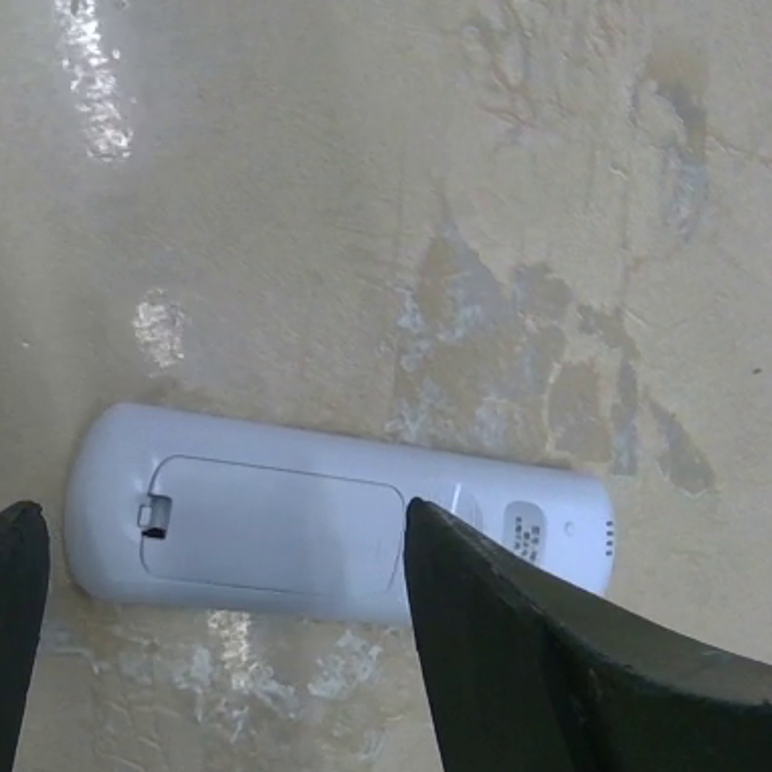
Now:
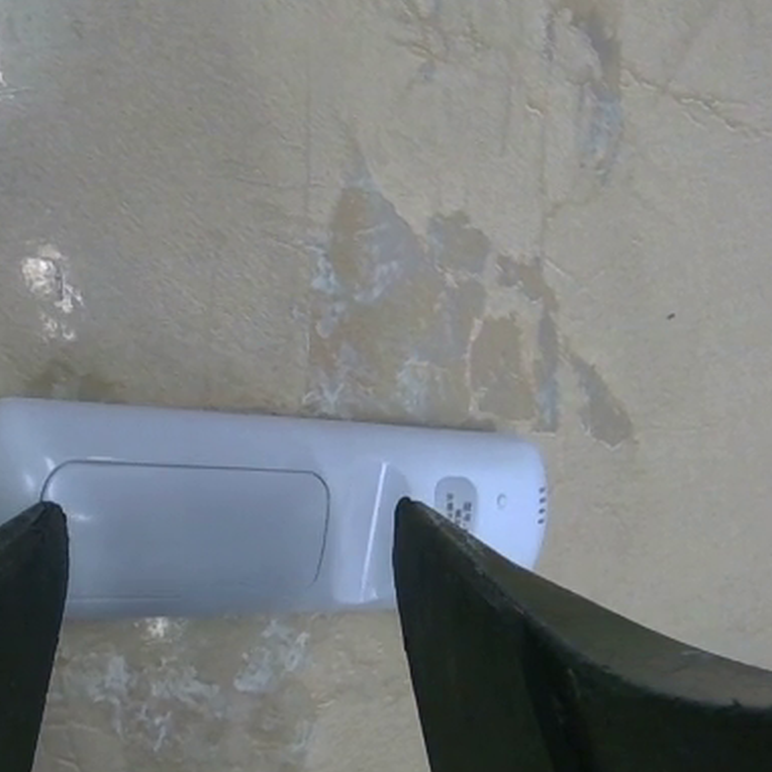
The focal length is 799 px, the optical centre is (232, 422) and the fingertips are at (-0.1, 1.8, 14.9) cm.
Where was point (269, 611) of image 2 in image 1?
[343, 619]
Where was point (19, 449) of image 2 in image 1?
[129, 448]
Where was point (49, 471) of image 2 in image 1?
[155, 467]
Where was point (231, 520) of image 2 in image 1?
[310, 525]
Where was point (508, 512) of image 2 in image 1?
[575, 539]
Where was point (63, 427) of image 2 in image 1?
[167, 431]
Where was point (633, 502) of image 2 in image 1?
[714, 552]
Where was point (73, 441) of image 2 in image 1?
[175, 443]
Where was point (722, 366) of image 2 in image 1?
out of view
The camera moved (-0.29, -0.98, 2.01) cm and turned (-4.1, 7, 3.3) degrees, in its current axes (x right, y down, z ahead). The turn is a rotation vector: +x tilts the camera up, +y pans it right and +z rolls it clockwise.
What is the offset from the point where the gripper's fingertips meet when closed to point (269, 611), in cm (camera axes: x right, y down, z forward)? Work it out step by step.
Match in image 1: (343, 619)
Lens distortion: small
Corrected for the turn = (343, 619) rotated by (4.1, -7, -3.3) degrees = (253, 554)
Disparity in y = 554 - 611 = -57 px
Pixels from centre = 554 - 422 = 132 px
Depth = (focal length · move down - pixels from centre · move ahead) / disparity = (799 · (-0.98) - 132 · 2.01) / (-57) = (-783.02 - 265.32) / (-57) = -1048.34 / (-57) = 18.4 cm
Right of the camera = (x - centre x) · depth / focal length = (269 - 232) · 18.4 / 799 = 0.9 cm
Down from the camera = (y - centre y) · depth / focal length = (611 - 422) · 18.4 / 799 = 4.4 cm
Offset = (right, down, depth) - fingertips = (0.9, 4.4, 18.4) - (-0.1, 1.8, 14.9) = (1.0, 2.6, 3.5) cm
If I closed now, would that point be between the fingertips? no
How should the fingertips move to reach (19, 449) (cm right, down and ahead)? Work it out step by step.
Match in image 1: (129, 448)
Lens distortion: small
Corrected for the turn = (129, 448) rotated by (4.1, -7, -3.3) degrees = (28, 400)
Disparity in y = 400 - 449 = -49 px
Pixels from centre = 400 - 422 = -22 px
Depth = (focal length · move down - pixels from centre · move ahead) / disparity = (799 · (-0.98) - (-22) · 2.01) / (-49) = (-783.02 - (-44.22)) / (-49) = -738.8 / (-49) = 15.1 cm
Right of the camera = (x - centre x) · depth / focal length = (19 - 232) · 15.1 / 799 = -4.0 cm
Down from the camera = (y - centre y) · depth / focal length = (449 - 422) · 15.1 / 799 = 0.5 cm
Offset = (right, down, depth) - fingertips = (-4.0, 0.5, 15.1) - (-0.1, 1.8, 14.9) = (-3.9, -1.3, 0.2) cm
If I closed now, would that point be between the fingertips? maybe
